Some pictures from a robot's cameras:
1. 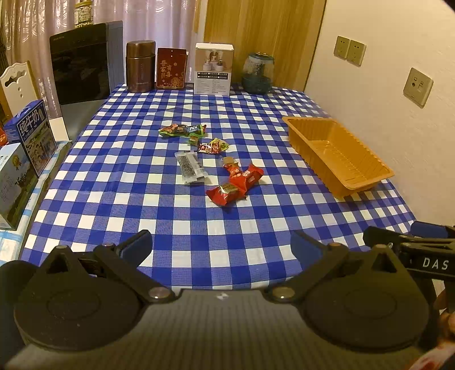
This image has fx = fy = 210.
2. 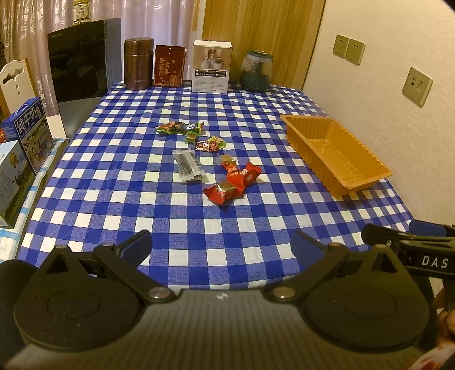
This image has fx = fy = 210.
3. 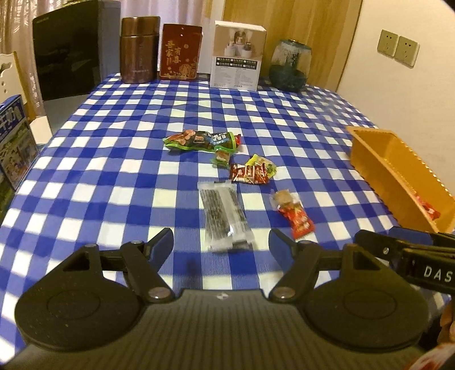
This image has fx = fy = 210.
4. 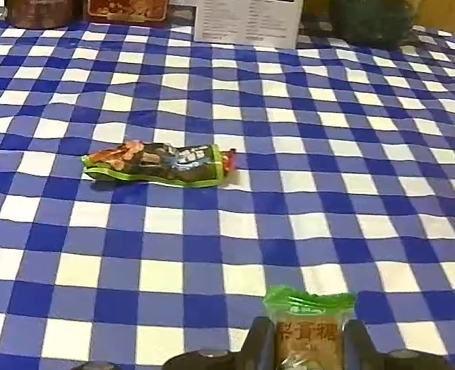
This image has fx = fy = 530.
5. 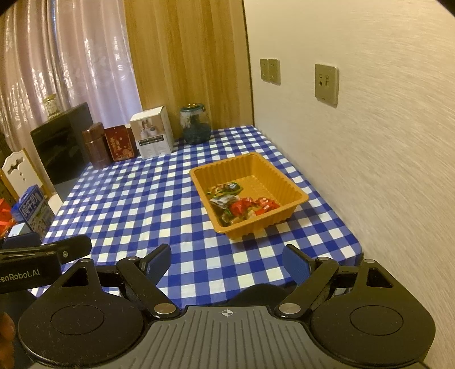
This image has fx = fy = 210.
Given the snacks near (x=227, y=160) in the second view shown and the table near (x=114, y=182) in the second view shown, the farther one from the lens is the snacks.
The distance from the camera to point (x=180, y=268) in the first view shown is 27.0 centimeters.
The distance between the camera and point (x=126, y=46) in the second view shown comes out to 57.4 centimeters.
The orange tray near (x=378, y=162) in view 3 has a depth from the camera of 27.1 centimeters.
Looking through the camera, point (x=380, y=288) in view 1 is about 5.0 centimeters away.
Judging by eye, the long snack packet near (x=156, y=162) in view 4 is 40.3 centimeters from the camera.
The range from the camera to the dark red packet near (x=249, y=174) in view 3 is 28.4 centimeters.
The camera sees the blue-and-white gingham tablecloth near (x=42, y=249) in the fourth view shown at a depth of 33.6 centimeters.
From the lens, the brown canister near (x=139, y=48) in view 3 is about 44.4 centimeters away.
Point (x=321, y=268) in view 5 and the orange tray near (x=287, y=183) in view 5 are 42.1 centimeters apart.
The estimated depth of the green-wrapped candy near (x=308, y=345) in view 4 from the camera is 13.4 centimeters.
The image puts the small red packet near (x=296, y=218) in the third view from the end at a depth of 23.3 centimeters.
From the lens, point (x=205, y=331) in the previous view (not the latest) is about 30.0 centimeters away.
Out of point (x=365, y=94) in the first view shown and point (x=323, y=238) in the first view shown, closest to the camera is point (x=323, y=238) in the first view shown.
